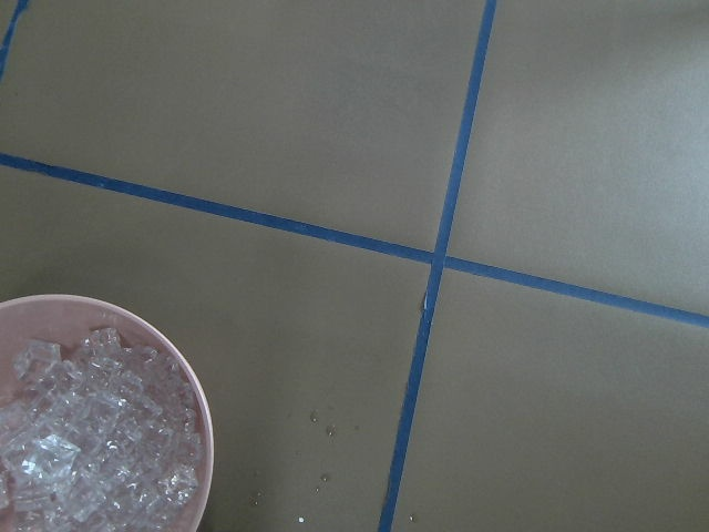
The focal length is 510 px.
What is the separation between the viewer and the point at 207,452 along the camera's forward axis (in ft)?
1.064

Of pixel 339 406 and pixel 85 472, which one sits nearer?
pixel 85 472

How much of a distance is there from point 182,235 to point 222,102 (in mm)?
122

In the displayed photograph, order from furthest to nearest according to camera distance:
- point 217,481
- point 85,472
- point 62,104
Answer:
1. point 62,104
2. point 217,481
3. point 85,472

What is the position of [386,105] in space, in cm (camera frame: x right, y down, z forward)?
(2.8, -14.2, 45.9)

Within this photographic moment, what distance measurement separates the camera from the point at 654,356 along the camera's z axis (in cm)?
44.7

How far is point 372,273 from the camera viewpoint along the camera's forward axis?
43.6cm

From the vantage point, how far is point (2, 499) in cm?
34.9

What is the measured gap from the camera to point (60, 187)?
1.393 feet

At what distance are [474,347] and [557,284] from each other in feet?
0.308

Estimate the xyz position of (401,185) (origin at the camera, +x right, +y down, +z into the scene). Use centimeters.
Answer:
(4.1, -6.9, 44.9)

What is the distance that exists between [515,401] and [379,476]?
0.129 meters

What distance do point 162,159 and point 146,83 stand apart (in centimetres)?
7.0

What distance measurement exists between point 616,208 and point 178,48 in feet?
1.368

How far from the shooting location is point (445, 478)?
1.370ft

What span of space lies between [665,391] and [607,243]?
137mm

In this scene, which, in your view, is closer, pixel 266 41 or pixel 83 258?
pixel 83 258

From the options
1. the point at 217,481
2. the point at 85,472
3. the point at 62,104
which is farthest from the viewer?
the point at 62,104

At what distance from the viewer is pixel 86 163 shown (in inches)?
16.90

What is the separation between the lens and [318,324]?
42.7 centimetres

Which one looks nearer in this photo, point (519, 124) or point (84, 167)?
point (84, 167)

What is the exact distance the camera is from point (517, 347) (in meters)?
0.438

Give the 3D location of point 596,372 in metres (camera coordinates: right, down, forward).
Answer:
(0.208, 0.094, 0.440)
